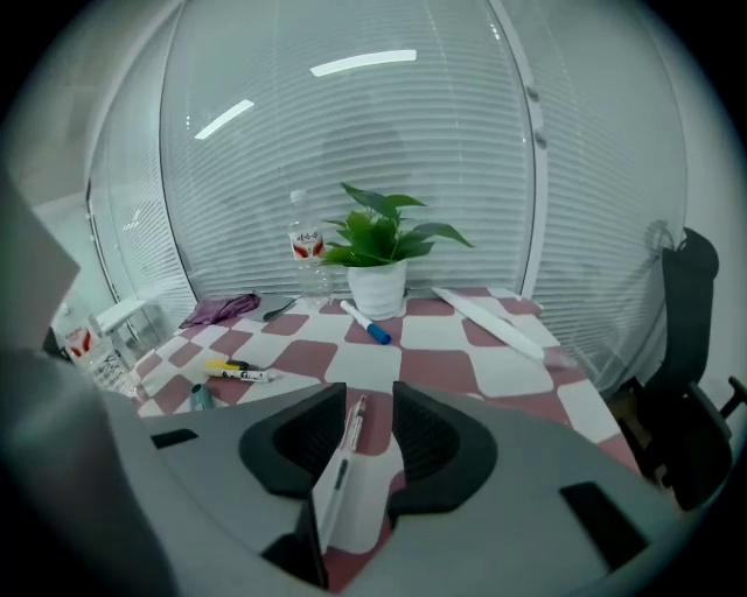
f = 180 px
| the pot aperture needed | 8.1cm |
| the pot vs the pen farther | The pot |
